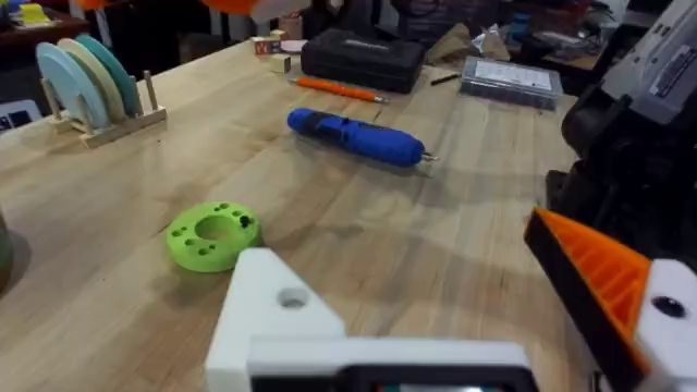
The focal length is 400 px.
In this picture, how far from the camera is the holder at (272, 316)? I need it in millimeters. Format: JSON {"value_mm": 126}
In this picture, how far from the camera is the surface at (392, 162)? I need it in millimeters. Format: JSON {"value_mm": 541}
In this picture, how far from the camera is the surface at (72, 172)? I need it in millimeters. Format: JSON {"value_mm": 472}
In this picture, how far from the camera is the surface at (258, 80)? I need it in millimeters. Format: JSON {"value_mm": 770}
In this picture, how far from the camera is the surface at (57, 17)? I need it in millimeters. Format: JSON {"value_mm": 1366}
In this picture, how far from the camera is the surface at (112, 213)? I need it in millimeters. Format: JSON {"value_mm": 419}
